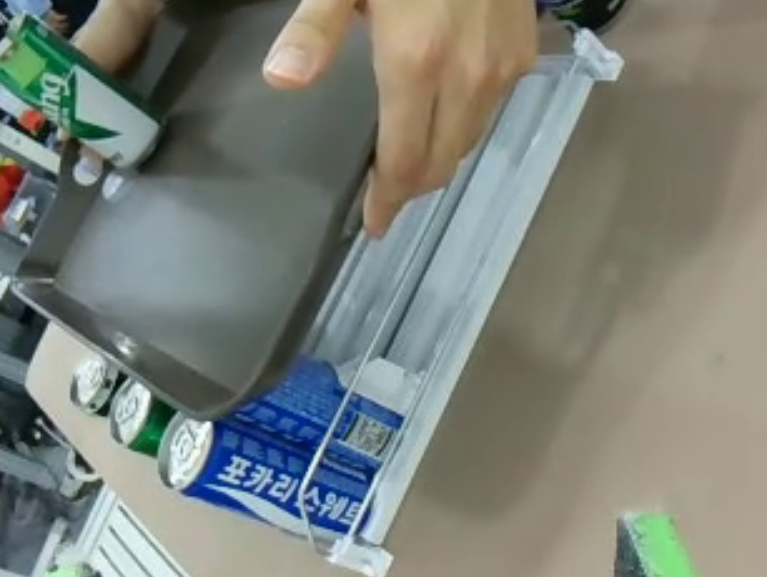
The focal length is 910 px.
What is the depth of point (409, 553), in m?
0.549
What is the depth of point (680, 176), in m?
0.528
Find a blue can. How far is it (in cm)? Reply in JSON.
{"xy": [297, 415], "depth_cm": 51.7}
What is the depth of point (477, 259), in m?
0.606
